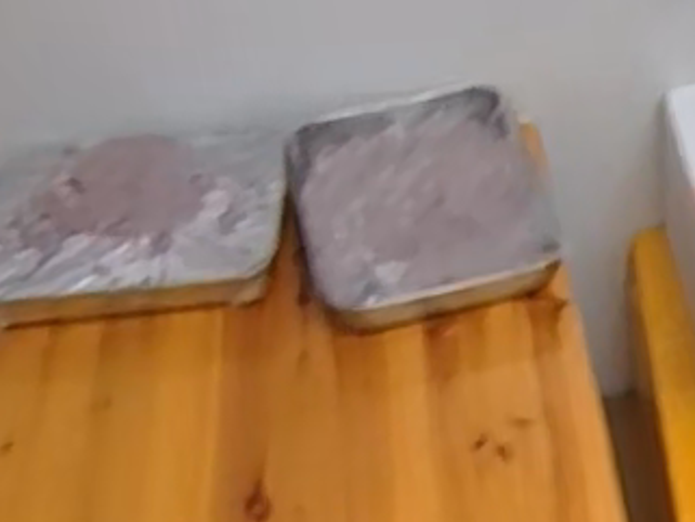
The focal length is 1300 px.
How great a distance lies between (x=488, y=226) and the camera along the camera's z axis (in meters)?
1.087

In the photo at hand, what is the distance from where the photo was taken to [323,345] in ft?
3.410

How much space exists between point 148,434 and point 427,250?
25.8 cm

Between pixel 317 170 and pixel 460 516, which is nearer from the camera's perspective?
pixel 460 516

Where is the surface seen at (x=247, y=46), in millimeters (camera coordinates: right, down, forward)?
(-92, -202, 1252)

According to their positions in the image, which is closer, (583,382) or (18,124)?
(583,382)

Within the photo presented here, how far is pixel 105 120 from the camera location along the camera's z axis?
126.5cm

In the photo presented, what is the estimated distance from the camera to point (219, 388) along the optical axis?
1029 mm

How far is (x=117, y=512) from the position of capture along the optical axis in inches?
38.66

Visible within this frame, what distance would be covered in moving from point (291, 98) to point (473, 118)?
0.181 m

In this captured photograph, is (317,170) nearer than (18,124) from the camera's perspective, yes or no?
Yes

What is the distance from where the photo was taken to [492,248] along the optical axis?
106.0cm

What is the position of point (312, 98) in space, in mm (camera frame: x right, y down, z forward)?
(-31, -151, 1231)

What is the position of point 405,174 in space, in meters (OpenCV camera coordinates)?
(0.050, -0.073, 1.105)

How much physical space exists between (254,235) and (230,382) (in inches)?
4.92

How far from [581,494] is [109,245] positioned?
16.55 inches

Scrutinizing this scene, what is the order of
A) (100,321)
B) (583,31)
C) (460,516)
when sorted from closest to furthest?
(460,516) < (100,321) < (583,31)

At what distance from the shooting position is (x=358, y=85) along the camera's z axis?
4.012 ft

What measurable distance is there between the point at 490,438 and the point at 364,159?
30.0 centimetres

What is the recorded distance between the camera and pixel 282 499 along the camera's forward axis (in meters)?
0.968

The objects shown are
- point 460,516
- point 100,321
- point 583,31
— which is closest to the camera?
point 460,516

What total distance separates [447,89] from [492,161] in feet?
0.413

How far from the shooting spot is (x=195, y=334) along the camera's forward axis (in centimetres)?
105.6
